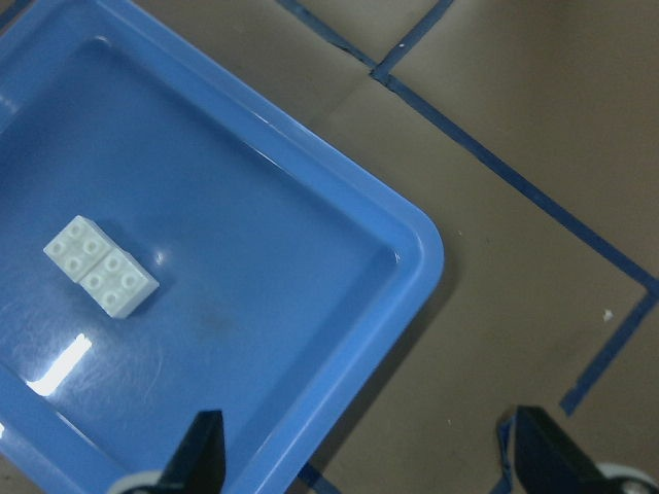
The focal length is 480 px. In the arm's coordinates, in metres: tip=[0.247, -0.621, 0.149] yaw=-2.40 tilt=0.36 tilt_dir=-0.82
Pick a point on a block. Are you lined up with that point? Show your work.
Block: at (117, 282)
Where the gripper would land: (355, 398)
Gap right in the picture ≈ -0.146 m
Gap up in the picture ≈ 0.073 m
Picture right, in the arm's axes = (cos(yaw), sin(yaw)) = (cos(-2.40), sin(-2.40)) = (-0.737, -0.675)
Picture up, in the arm's axes = (-sin(yaw), cos(yaw)) = (0.675, -0.737)
Move = gap right × picture right + gap up × picture up = -0.146 × (-0.737, -0.675) + 0.073 × (0.675, -0.737) = (0.157, 0.045) m
Target = tip + move = (0.247, -0.621) + (0.157, 0.045) = (0.404, -0.576) m
Length of the move = √(0.157² + 0.045²) = 0.163 m
Lined up (within 0.02 m)? 0.163 ≥ 0.02, so no
